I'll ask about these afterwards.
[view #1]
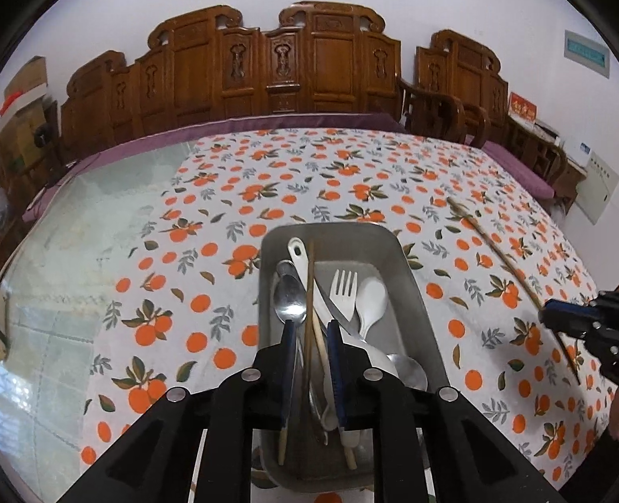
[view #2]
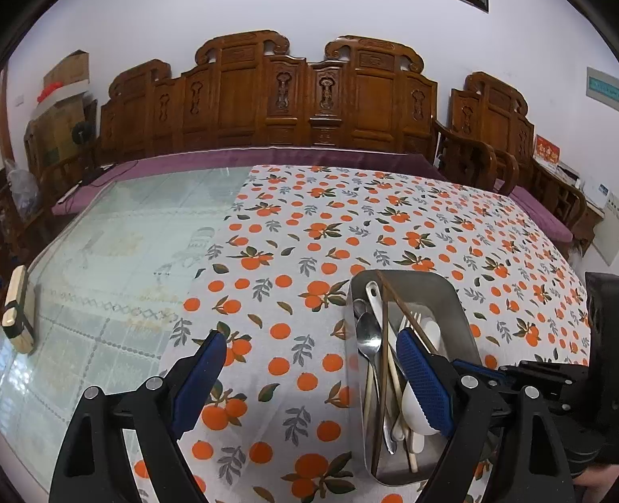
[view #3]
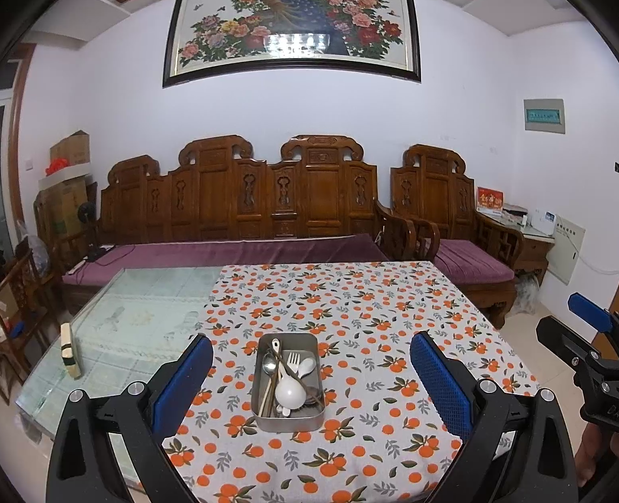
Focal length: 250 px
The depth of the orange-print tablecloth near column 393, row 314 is 64 cm.
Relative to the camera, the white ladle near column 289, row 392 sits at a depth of 37 cm.
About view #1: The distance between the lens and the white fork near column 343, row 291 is 22 cm.
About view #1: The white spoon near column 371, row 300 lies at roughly 21 cm from the camera.
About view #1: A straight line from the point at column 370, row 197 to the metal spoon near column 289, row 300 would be 22 cm long.
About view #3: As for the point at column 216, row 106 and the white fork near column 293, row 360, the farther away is the point at column 216, row 106.
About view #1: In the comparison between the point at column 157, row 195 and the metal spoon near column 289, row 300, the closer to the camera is the metal spoon near column 289, row 300.
